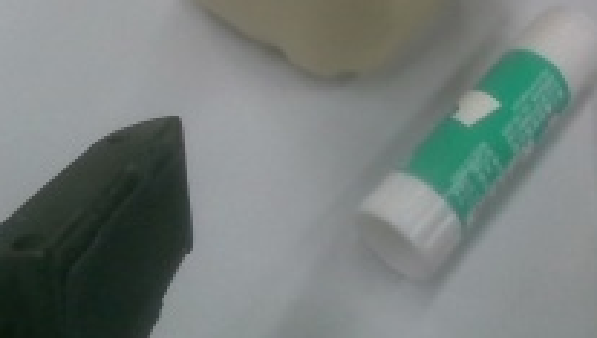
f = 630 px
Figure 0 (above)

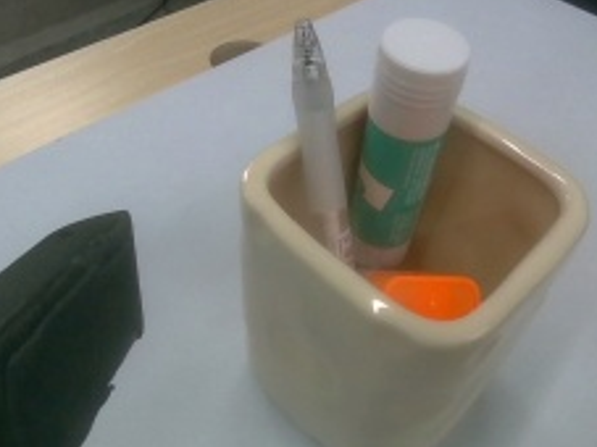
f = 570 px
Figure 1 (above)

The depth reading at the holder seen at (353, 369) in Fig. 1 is 15 centimeters.
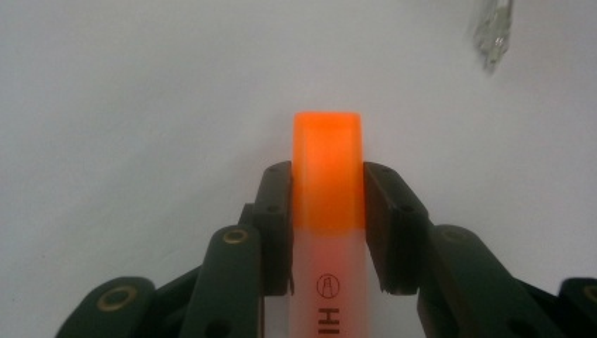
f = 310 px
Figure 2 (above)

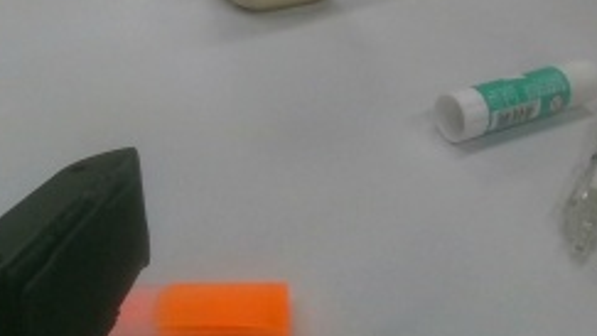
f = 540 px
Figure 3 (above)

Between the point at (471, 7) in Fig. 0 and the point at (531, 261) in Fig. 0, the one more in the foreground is the point at (531, 261) in Fig. 0.
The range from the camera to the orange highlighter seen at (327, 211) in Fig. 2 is 9 centimeters.
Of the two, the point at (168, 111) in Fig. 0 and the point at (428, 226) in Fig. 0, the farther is the point at (168, 111) in Fig. 0.
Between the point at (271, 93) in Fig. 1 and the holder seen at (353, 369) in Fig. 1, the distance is 24 centimeters.
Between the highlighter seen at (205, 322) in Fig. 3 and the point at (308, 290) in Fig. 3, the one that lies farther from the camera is the point at (308, 290) in Fig. 3.
